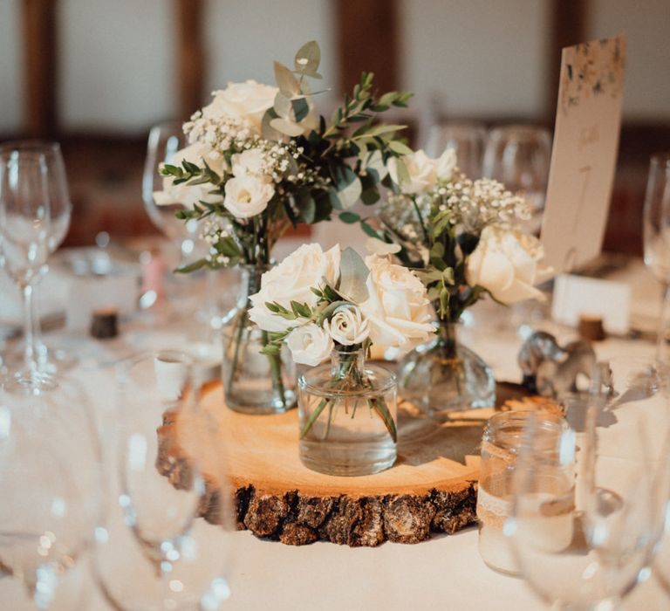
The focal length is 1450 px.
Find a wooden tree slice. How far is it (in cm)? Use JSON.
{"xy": [338, 499], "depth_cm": 106.4}
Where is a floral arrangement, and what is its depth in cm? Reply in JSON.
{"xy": [276, 160], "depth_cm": 114.3}
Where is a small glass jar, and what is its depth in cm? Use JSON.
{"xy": [502, 481], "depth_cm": 102.7}
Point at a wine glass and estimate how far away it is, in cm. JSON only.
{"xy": [165, 492], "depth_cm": 91.4}
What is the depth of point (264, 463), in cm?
111.6
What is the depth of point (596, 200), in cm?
138.1
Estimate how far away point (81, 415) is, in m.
0.931
